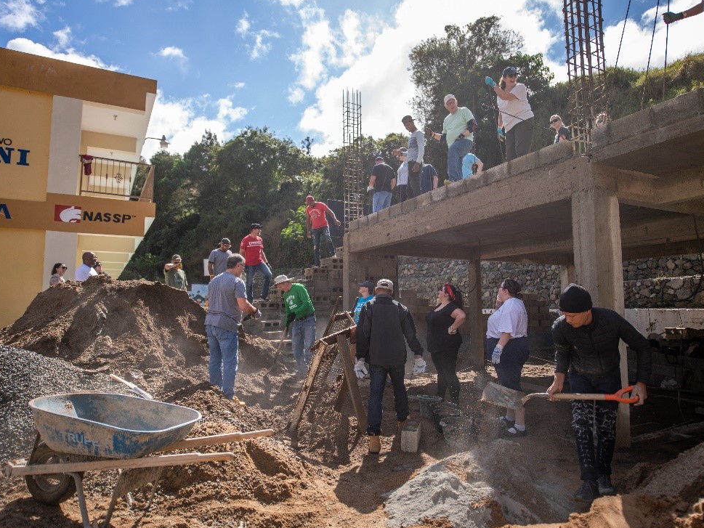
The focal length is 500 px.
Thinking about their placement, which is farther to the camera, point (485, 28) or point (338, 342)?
point (485, 28)

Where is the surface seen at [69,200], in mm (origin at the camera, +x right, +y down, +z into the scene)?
(-6302, -1426, 11101)

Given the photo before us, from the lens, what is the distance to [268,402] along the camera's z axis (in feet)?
24.2

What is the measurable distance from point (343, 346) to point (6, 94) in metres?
10.0

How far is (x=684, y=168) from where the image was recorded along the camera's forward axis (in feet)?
20.0

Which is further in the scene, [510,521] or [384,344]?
[384,344]

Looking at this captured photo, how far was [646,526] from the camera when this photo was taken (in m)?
2.87

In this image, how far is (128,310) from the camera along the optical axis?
8.06m

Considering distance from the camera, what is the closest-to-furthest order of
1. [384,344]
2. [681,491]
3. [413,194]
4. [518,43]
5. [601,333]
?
[681,491]
[601,333]
[384,344]
[413,194]
[518,43]

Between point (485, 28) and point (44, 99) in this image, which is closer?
point (44, 99)

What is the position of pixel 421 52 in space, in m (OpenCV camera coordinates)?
(3.60, -11.02, 25.94)

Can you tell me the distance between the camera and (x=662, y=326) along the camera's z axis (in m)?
13.8

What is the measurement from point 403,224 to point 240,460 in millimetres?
5690

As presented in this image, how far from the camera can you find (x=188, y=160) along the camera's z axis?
31459 mm

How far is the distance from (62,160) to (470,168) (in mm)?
8920

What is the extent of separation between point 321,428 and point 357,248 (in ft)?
16.4

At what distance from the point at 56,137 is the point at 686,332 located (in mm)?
13615

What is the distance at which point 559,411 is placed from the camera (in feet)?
23.5

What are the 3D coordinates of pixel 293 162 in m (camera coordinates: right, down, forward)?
(-3.44, -5.96, 29.14)

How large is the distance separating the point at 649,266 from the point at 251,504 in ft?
52.0

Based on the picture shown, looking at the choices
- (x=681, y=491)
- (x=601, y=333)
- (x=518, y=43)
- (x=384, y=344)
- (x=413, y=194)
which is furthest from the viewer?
(x=518, y=43)

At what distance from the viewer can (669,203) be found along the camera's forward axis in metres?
6.47

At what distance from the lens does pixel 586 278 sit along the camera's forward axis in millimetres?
5591
